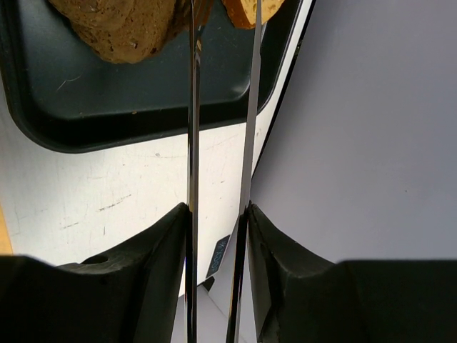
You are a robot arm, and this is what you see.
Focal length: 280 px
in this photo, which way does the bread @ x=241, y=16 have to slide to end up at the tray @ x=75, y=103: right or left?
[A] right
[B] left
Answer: [B] left
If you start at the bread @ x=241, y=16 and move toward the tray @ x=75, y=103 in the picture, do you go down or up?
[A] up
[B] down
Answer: [B] down
